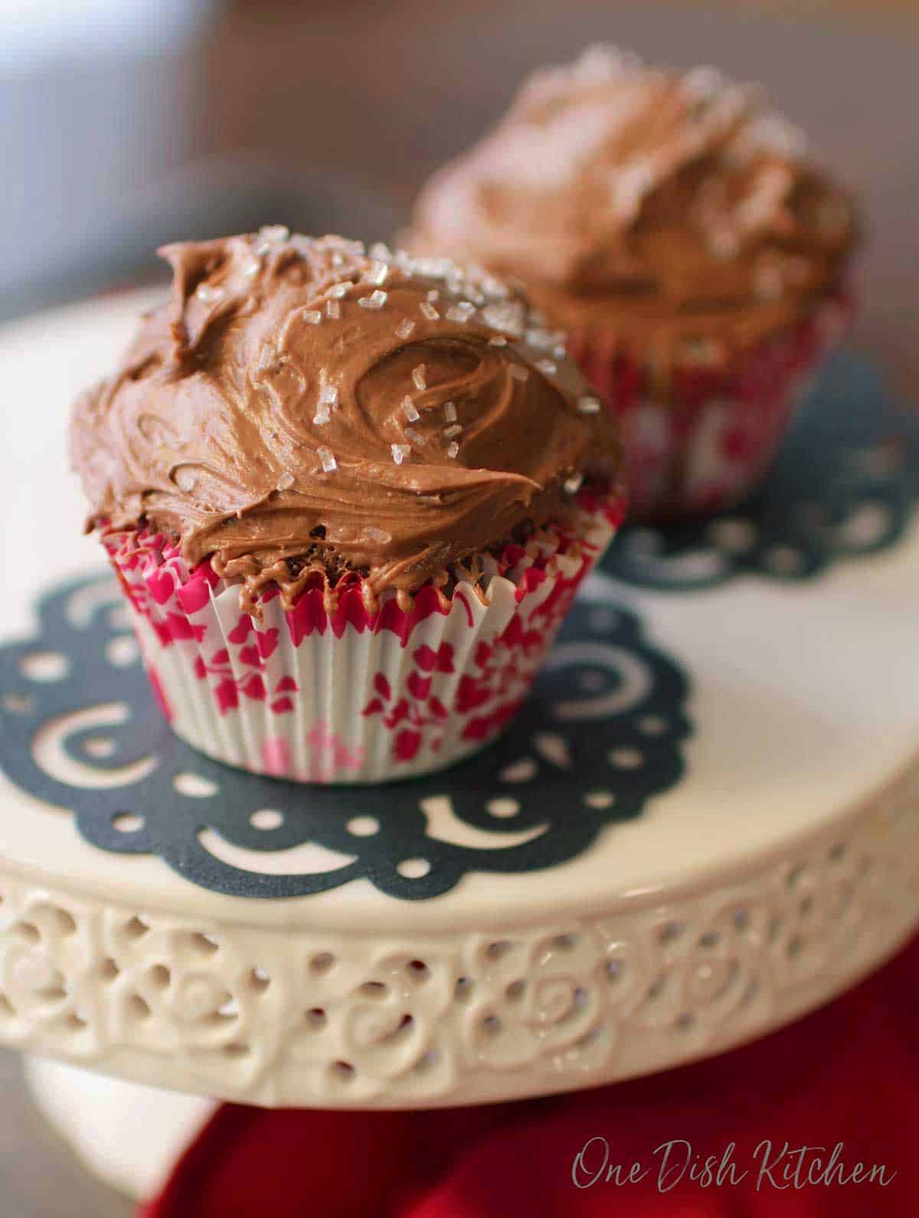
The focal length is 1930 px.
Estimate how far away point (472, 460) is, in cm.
25.2
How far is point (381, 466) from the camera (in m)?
0.24
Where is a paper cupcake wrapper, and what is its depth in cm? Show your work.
Position in the image: (348, 660)
Opposite edges: (151, 675), (553, 638)
Size in pixels = √((553 - 151)² + (675 - 638)²) = 404 px
Real size ≈ 5.5 cm
Distance = focal length · real size / size in pixels = 1930 · 5.5 / 404 = 26.3 cm
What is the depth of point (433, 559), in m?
0.25
